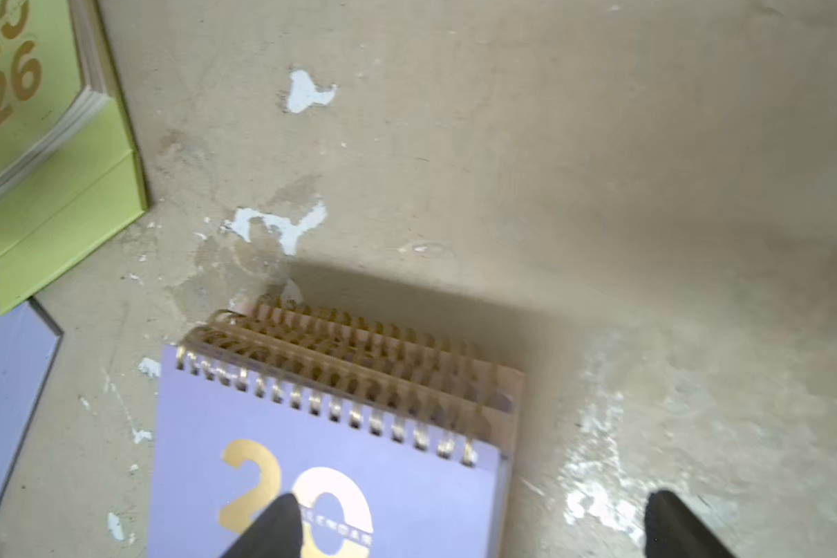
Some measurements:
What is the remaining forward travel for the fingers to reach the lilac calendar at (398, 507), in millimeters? Roughly 43 mm ahead of the tips.
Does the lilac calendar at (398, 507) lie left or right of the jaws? My answer: left.
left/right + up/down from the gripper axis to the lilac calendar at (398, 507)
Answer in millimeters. It's 25 mm left and 54 mm down.
